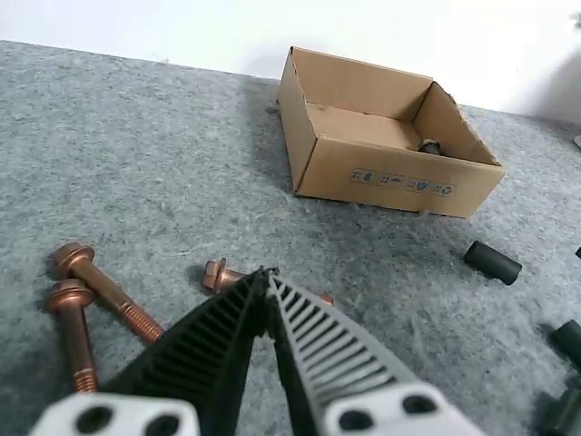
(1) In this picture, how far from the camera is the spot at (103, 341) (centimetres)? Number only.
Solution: 19.1
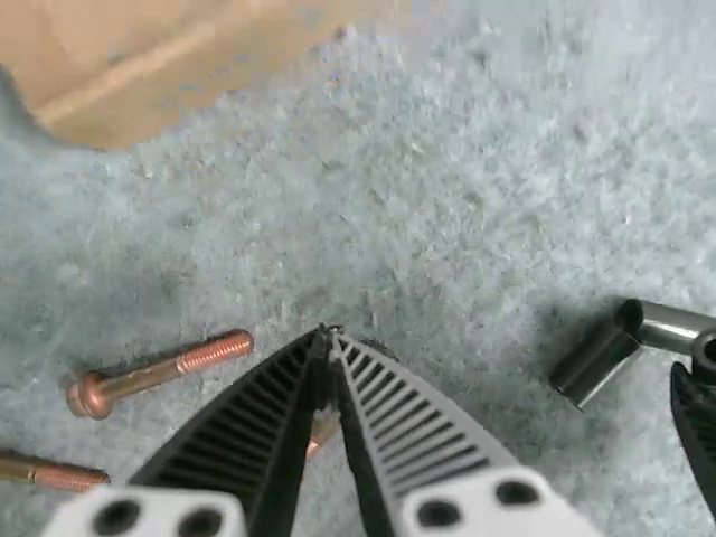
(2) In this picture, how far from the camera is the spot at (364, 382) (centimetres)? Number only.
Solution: 10.7
